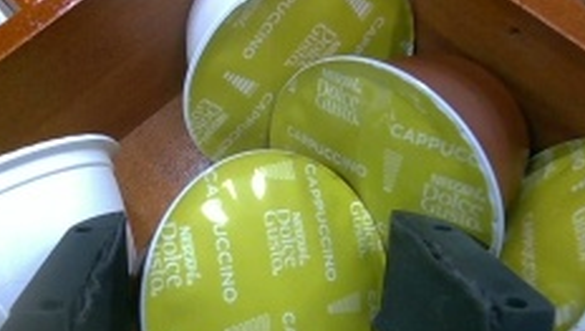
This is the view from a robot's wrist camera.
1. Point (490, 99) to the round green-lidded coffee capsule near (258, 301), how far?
5.6 cm
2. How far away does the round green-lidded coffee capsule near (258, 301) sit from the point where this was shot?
8.9 cm
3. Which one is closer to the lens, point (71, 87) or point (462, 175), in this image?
point (462, 175)
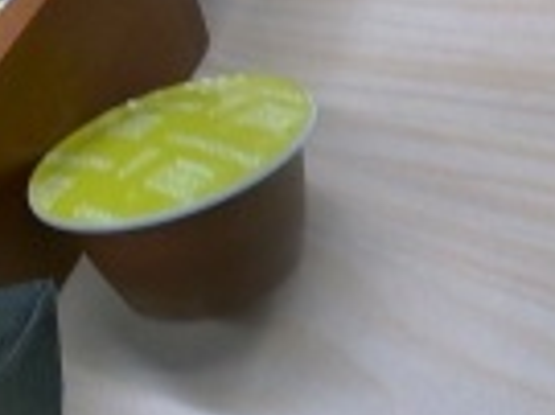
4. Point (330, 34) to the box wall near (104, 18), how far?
6.1 cm
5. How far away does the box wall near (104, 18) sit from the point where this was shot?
18.1 cm
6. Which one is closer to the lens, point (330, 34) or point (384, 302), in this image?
point (384, 302)
